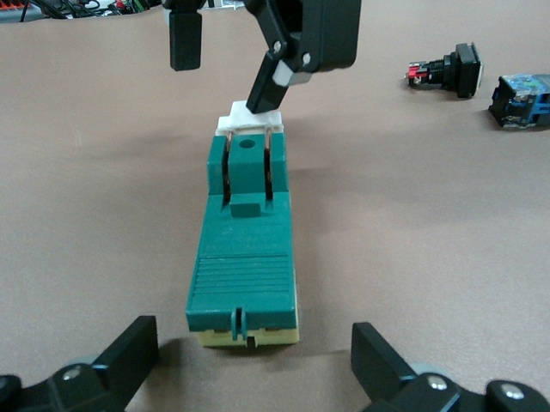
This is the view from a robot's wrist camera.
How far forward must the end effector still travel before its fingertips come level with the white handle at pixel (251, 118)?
44 mm
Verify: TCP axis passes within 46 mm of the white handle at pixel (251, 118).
no
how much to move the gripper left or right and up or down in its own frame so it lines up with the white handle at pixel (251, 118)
5 mm to the left, then 113 mm up
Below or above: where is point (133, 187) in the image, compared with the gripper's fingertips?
above
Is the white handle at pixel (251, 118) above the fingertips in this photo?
yes
